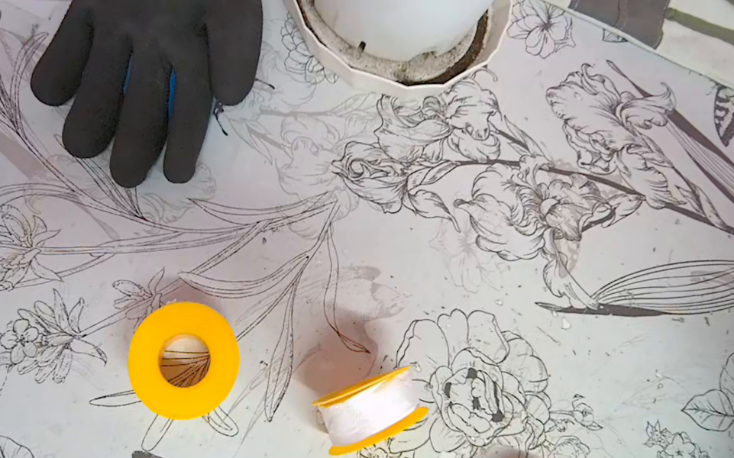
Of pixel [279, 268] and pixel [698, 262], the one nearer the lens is pixel [279, 268].
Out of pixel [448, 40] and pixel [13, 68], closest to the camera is pixel [13, 68].
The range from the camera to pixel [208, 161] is 322 mm.
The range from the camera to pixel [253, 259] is 311 mm.
